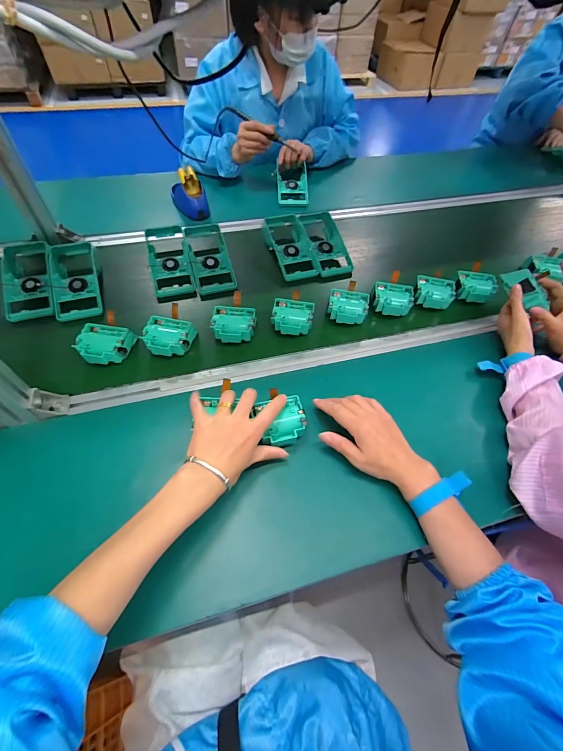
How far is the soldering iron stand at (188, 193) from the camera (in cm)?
82.0
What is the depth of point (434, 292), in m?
0.668
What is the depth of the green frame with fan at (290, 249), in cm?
75.3
